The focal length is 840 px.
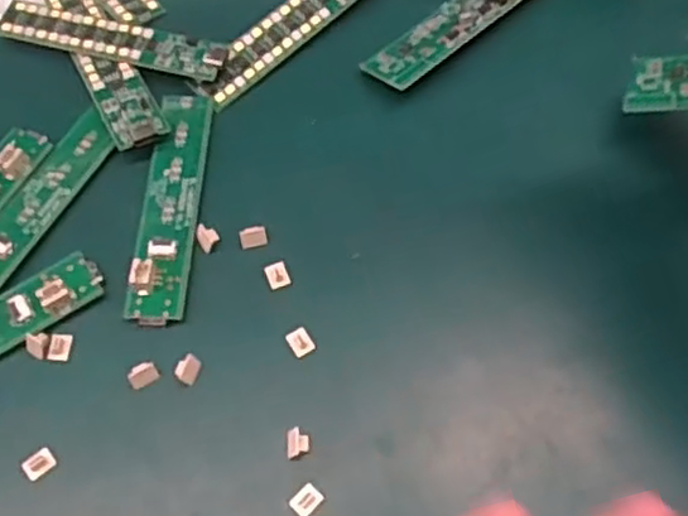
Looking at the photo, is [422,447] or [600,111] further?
[600,111]

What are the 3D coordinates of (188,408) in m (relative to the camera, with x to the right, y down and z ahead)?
(-0.045, 0.043, 0.246)

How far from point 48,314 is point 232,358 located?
0.056 meters

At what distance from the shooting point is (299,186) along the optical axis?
0.901 feet

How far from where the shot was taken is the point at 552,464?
235 millimetres

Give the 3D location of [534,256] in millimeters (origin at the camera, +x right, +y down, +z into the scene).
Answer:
(61, 0, 269)

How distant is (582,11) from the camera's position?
30.5 cm

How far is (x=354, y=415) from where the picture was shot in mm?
242

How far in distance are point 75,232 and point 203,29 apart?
8.6 cm

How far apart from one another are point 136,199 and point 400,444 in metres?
0.115

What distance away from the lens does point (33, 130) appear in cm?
28.2

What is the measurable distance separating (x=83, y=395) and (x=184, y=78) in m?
0.113

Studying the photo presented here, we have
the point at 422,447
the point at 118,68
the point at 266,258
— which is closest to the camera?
the point at 422,447

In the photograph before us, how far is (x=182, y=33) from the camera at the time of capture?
296 mm

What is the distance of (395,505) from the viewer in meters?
0.231

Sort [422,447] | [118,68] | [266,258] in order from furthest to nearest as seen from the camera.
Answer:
[118,68]
[266,258]
[422,447]

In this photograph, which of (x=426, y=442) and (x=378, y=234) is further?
(x=378, y=234)

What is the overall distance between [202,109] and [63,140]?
0.153 feet

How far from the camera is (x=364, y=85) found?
0.955 feet

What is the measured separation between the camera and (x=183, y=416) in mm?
244

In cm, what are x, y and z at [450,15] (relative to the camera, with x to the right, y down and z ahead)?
(3.8, -8.7, 30.1)

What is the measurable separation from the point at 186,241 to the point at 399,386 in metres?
0.080

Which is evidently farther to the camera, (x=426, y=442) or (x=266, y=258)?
(x=266, y=258)
